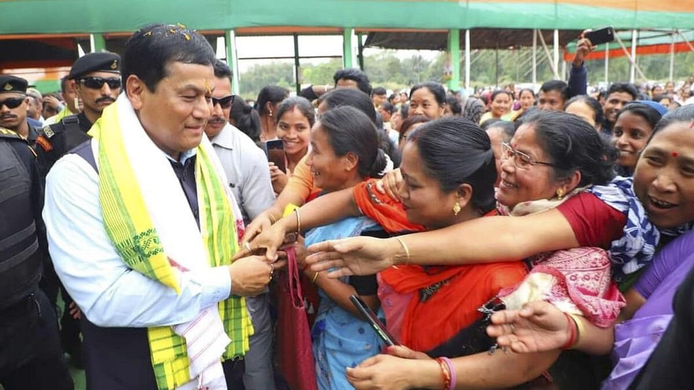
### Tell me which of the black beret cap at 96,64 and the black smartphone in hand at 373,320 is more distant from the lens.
The more distant is the black beret cap.

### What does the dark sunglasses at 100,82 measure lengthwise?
It comes to about 14.2 cm.

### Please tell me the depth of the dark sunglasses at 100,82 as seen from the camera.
The camera is 211.6 cm from the dark sunglasses at 100,82.

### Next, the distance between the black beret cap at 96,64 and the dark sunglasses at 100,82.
approx 6.6 cm

